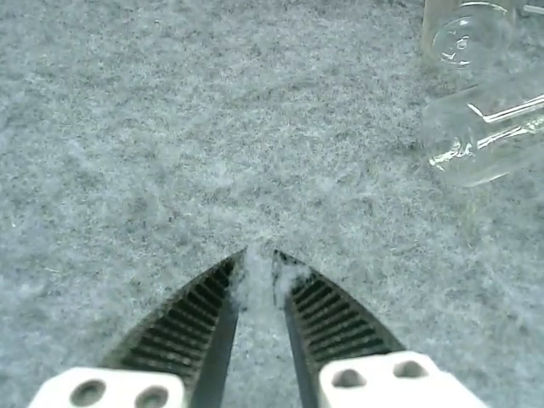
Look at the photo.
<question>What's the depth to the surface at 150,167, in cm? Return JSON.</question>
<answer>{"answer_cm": 17.5}</answer>
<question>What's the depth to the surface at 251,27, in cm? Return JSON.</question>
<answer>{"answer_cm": 20.8}</answer>
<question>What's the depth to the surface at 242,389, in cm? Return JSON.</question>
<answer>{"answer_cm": 14.8}</answer>
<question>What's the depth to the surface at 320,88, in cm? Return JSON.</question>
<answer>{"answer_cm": 19.9}</answer>
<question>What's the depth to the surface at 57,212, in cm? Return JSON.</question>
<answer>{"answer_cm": 16.4}</answer>
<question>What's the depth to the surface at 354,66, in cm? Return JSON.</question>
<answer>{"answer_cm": 20.6}</answer>
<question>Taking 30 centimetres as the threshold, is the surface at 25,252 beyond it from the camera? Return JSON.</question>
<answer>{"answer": false}</answer>
